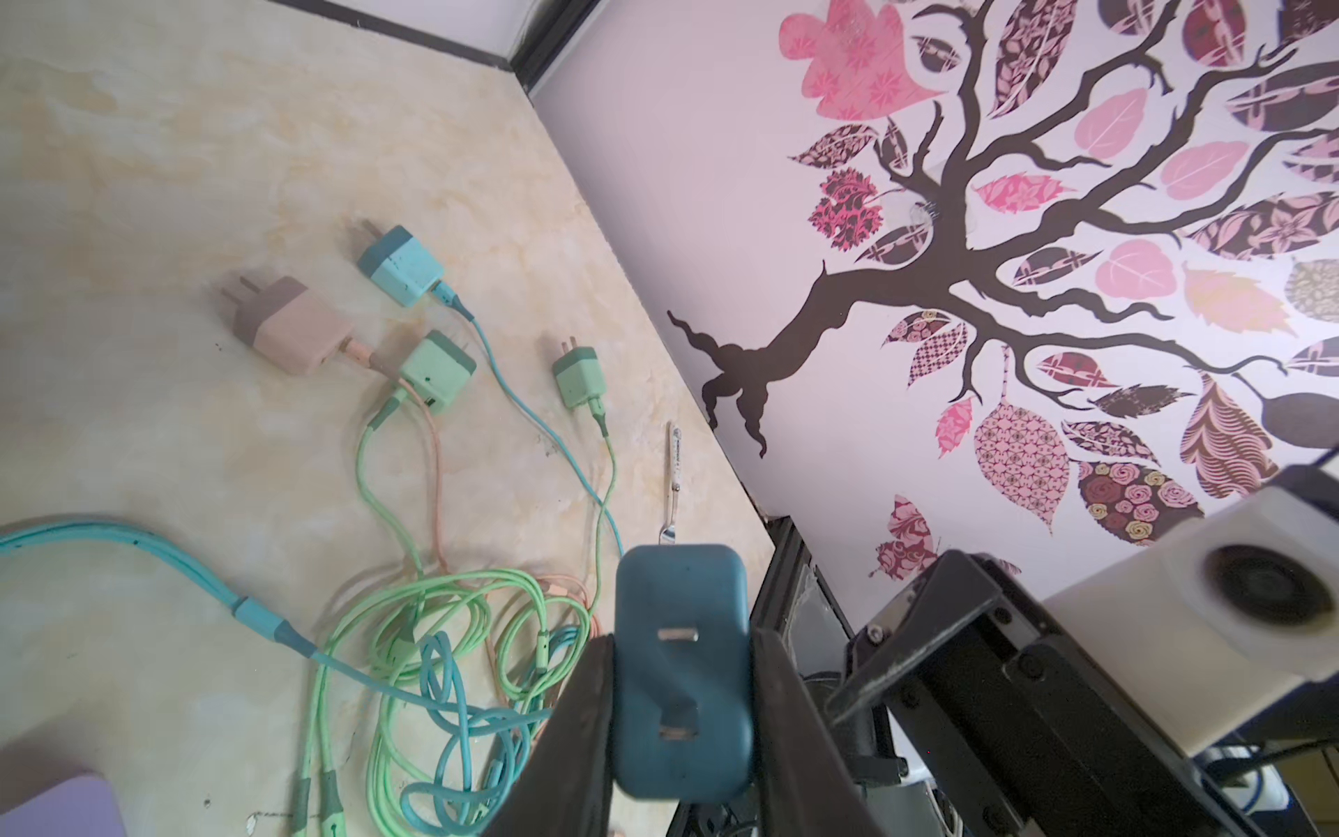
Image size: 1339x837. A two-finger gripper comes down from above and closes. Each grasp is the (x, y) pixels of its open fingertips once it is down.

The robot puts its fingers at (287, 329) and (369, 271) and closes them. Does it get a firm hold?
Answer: No

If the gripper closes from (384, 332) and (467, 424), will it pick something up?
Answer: Yes

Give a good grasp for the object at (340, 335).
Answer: [[388, 349], [455, 417]]

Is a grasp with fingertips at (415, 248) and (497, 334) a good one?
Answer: No

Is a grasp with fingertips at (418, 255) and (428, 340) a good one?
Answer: No

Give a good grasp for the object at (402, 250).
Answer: [[345, 225], [441, 322]]

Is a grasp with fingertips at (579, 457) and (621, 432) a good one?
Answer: No

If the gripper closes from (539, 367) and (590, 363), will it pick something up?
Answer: Yes

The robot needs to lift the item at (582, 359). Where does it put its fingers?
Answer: [[542, 379], [608, 418]]

